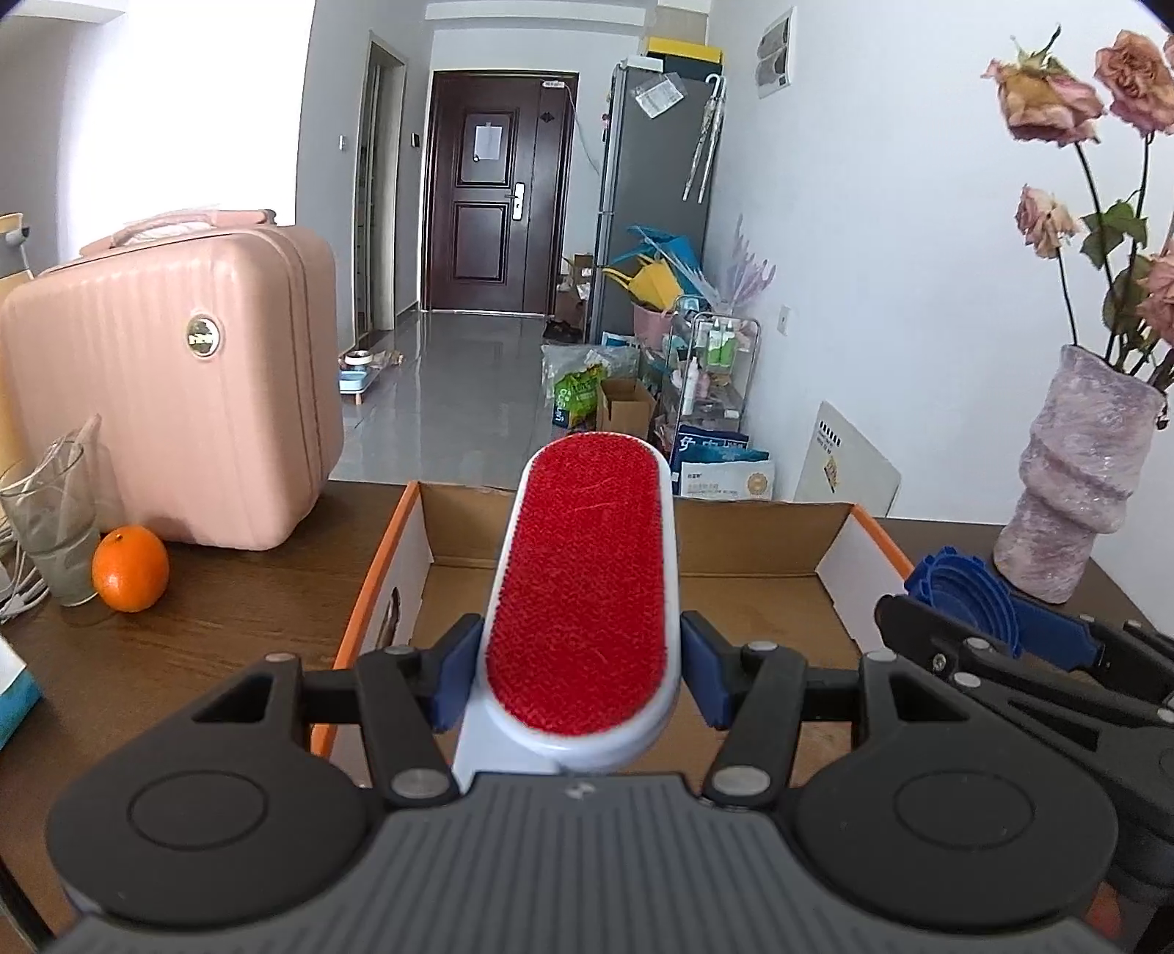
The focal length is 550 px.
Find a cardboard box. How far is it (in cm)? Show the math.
Pixel: (621, 412)
Endpoints: (598, 401), (654, 412)
Apparent size = √((654 − 598)² + (412 − 401)²) = 57 px
True size ≈ 22.7 cm
Depth = focal length × true size ÷ apparent size = 550 × 22.7 ÷ 57 = 219.0 cm
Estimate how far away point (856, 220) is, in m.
1.16
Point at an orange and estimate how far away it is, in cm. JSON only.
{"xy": [128, 568], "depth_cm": 27.3}
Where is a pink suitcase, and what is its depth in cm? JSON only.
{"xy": [202, 349], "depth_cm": 27.3}
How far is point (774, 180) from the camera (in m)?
1.67
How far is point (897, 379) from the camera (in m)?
1.03
